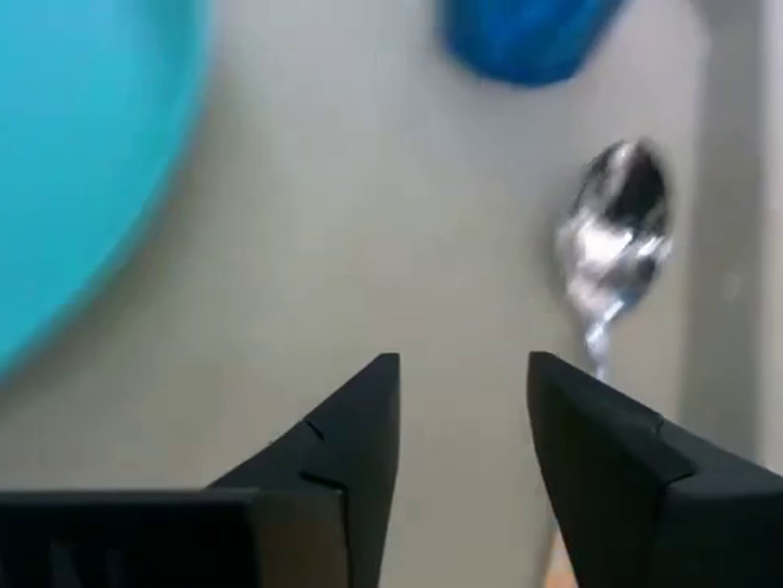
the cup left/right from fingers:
2.1 centimetres right
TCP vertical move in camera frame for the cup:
up
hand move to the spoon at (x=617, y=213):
4.8 centimetres right, 2.1 centimetres up, 6.8 centimetres forward
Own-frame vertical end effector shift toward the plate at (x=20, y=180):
up
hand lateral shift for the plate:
13.9 centimetres left
